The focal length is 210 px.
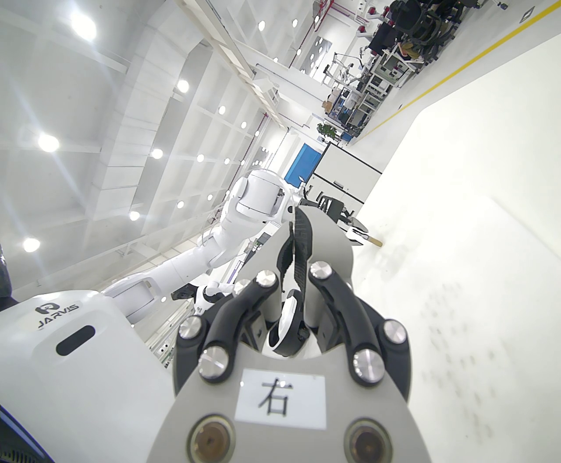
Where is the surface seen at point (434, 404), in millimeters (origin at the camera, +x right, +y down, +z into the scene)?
(138, 171, 177)

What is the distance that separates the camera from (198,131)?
5.168 meters

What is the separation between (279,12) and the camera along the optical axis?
529.3 cm

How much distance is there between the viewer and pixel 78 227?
3548 mm

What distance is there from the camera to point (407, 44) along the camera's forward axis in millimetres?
3963

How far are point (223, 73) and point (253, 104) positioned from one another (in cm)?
183.1

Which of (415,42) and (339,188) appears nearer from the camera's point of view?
(339,188)

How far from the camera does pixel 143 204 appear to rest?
189.36 inches

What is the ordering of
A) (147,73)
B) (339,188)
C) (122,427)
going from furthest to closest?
(147,73)
(339,188)
(122,427)

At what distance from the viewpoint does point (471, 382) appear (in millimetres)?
158

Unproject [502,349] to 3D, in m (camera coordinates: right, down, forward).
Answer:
(0.172, 0.103, 0.150)

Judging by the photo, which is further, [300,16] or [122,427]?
[300,16]

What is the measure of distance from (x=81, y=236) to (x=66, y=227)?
0.401 meters

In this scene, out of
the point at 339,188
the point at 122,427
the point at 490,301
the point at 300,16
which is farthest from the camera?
the point at 300,16

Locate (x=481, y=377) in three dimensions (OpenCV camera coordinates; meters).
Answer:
(0.159, 0.128, 0.153)

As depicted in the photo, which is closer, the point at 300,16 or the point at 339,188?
the point at 339,188

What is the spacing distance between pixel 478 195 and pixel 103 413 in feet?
2.114

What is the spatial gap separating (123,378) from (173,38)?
4703 millimetres

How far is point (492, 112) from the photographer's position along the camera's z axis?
0.299m

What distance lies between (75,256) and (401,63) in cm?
834.8

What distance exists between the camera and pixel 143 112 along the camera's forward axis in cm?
354.5

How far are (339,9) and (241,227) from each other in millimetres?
9009

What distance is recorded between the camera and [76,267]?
3.871m
